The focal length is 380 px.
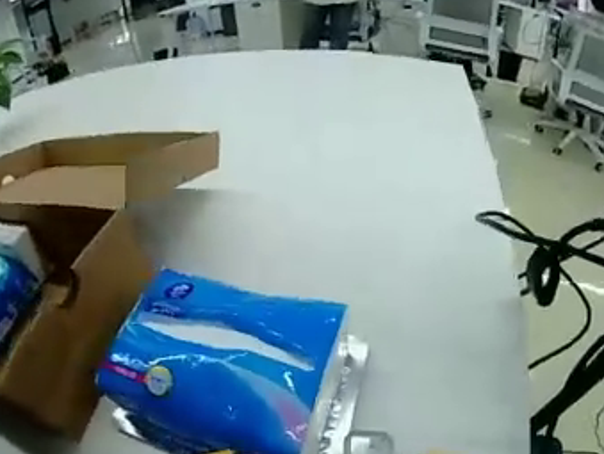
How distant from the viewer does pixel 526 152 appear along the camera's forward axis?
7.012 feet

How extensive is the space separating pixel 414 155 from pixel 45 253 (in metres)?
0.445

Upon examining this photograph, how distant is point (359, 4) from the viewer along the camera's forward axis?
2453 millimetres

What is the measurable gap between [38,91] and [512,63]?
13.455 ft

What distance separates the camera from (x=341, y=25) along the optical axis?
97.75 inches

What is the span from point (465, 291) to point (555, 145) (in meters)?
2.667

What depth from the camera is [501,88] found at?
3133 mm

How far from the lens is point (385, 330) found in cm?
26.9

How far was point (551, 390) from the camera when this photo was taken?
3.182ft

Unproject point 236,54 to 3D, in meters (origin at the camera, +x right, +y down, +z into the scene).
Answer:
(-0.181, -0.485, 0.955)

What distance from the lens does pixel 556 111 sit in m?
2.478

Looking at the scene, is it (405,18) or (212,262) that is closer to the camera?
(212,262)

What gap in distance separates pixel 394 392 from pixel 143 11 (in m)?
7.053

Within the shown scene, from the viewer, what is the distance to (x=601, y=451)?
73.5 centimetres

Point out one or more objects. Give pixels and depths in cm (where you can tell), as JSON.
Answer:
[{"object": "silvery pouch", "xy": [332, 417]}, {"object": "blue tissue pack", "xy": [232, 372], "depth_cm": 17.9}, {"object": "box", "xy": [56, 275], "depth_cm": 33.6}]

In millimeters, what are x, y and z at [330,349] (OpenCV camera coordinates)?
(15, 66, 194)

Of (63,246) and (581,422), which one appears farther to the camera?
(581,422)

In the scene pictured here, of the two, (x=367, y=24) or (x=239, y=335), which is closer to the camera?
(x=239, y=335)
